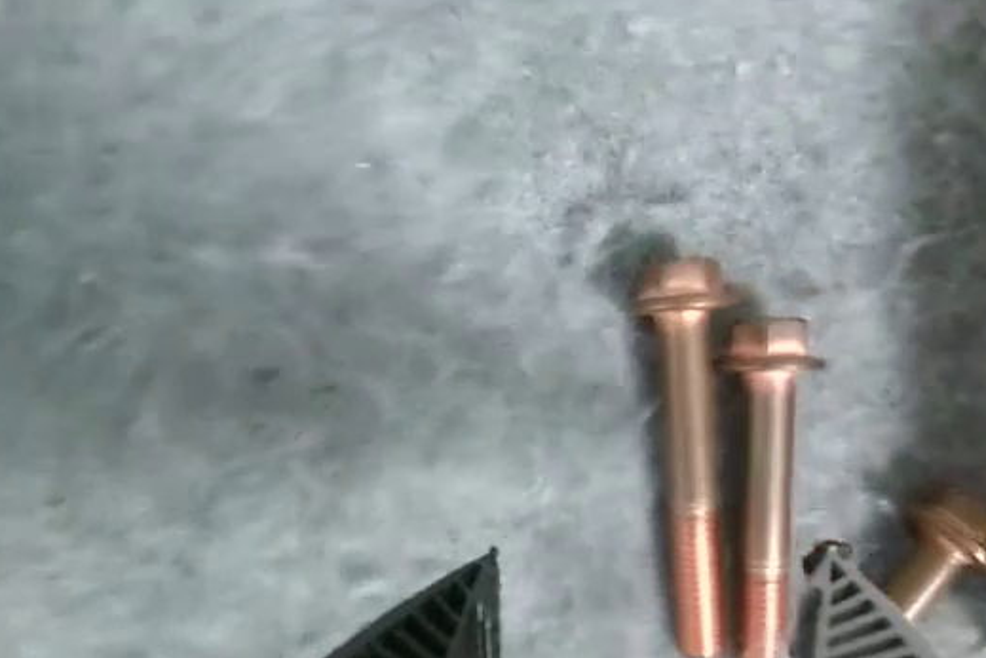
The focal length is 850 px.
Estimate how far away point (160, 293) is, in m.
0.162
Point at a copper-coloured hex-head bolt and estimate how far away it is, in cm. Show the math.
Pixel: (681, 290)
Opposite edges: (684, 259), (684, 655)
Size in pixels = 655 - 259 = 396 px
Actual size: about 7.5 cm
Depth = focal length * actual size / size in pixels = 850 * 7.5 / 396 = 16.1 cm
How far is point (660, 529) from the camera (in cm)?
17.0
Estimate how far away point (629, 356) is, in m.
0.169
